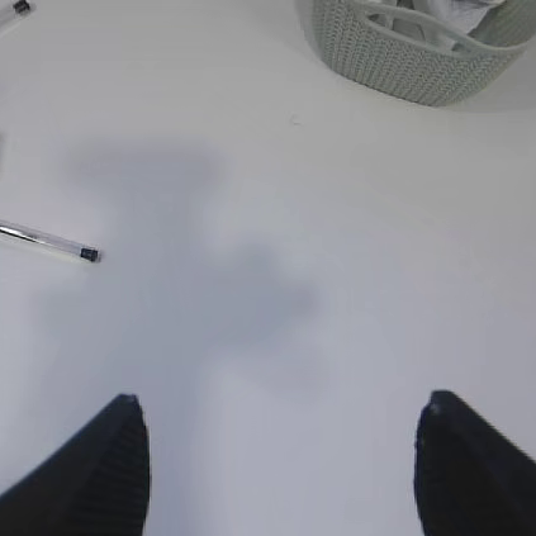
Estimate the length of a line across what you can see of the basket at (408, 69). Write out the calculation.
Real span ~ 13.6 cm
Edge pixels: (322, 53), (521, 53)
Span in pixels = 521 - 322 = 199 px
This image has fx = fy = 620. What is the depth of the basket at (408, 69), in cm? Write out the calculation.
Distance from the camera = focal length * real span / span in pixels = 620 * 13.6 / 199 = 42.4 cm
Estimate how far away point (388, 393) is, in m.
0.403
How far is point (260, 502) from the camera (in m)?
0.377
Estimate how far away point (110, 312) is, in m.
0.398
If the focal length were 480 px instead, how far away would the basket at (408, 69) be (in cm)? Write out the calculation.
Distance from the camera = focal length * real span / span in pixels = 480 * 13.6 / 199 = 32.8 cm
